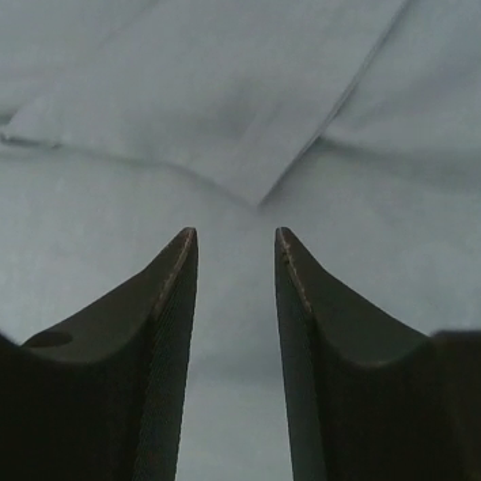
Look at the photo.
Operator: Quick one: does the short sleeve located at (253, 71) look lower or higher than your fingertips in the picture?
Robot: higher
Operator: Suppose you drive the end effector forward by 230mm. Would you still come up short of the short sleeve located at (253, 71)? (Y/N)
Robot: N
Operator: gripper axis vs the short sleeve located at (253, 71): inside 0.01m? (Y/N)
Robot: N
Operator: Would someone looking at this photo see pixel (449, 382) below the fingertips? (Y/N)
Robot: Y
